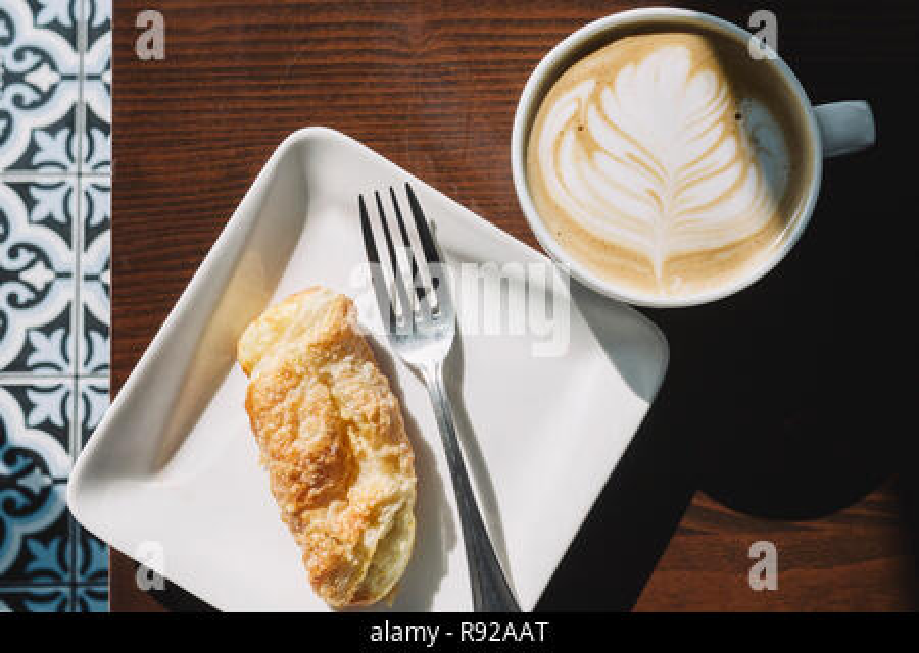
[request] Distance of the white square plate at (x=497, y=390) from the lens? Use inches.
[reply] 17.6
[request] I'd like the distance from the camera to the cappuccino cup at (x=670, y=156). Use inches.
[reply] 15.8
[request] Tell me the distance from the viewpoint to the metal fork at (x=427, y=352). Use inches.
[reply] 17.3
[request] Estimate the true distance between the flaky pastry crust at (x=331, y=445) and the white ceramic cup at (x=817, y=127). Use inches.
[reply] 7.6
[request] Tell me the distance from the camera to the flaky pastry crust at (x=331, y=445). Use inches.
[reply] 16.7
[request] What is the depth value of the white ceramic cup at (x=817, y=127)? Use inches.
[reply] 15.7
